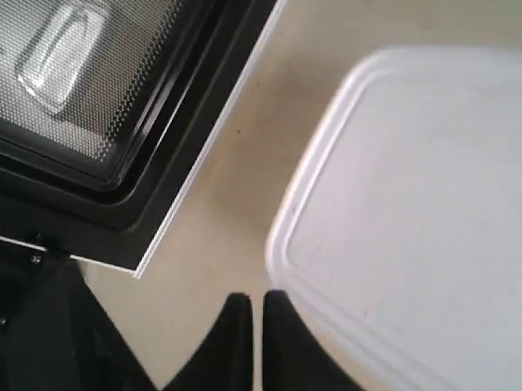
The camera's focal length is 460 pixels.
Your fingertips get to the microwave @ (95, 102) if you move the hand 11.0 centimeters to the left, 2.7 centimeters up and 22.8 centimeters forward.
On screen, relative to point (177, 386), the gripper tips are higher.
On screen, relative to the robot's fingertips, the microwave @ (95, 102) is higher.
